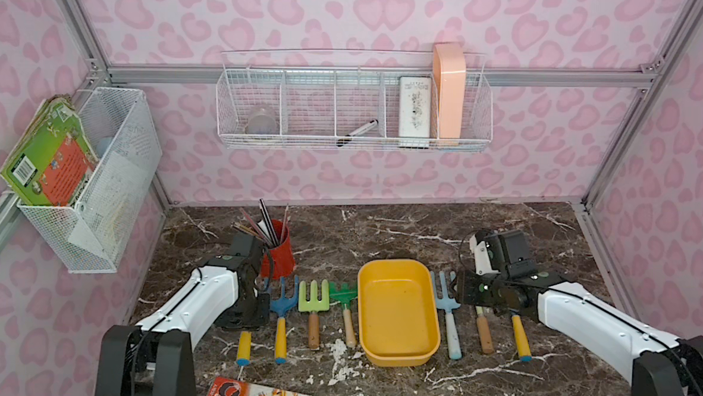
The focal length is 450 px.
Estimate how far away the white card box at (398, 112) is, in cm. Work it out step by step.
Actual span ≈ 14.9 cm
Edge pixels: (398, 147), (399, 77)
Span in pixels = √((399 − 398)² + (147 − 77)²) = 70 px
Distance = focal length × actual span ÷ span in pixels = 450 × 14.9 ÷ 70 = 95.8 cm
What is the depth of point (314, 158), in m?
1.169
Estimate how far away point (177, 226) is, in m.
1.194
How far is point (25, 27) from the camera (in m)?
0.755
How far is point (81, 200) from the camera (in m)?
0.704
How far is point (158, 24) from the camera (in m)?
0.903
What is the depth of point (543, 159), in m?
1.169
